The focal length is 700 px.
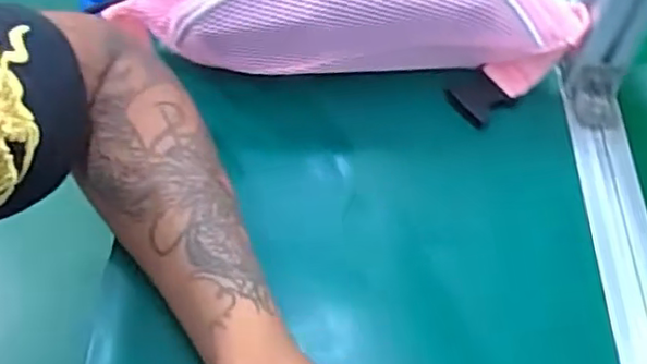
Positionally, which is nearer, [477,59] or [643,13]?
[643,13]

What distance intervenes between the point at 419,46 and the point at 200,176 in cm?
18.2

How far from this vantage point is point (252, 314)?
0.354 meters

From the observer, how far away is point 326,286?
47.6cm

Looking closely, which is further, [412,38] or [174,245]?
[412,38]

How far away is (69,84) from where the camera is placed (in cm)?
38.9

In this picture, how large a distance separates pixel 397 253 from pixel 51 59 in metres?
0.246

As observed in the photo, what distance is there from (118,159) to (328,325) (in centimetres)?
17.3

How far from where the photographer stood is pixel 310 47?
1.545ft

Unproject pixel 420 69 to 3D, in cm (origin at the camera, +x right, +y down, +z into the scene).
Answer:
(7.2, -8.3, 51.2)

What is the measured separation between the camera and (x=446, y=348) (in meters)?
0.459

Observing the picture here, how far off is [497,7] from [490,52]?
42 mm

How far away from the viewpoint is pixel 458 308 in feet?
1.538

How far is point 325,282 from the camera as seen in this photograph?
18.75 inches

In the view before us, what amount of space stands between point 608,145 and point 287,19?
0.797ft

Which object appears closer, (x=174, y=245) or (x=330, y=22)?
(x=174, y=245)

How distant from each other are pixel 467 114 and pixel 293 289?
0.172 meters

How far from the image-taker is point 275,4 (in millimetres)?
450

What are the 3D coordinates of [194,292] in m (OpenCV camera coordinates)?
(-0.064, 0.055, 0.363)

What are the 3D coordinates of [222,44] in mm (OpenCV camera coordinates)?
(-67, -92, 468)

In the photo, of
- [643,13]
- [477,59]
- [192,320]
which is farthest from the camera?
[477,59]

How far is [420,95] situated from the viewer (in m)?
0.504

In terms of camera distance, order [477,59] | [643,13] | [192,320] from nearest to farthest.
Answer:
[192,320] → [643,13] → [477,59]
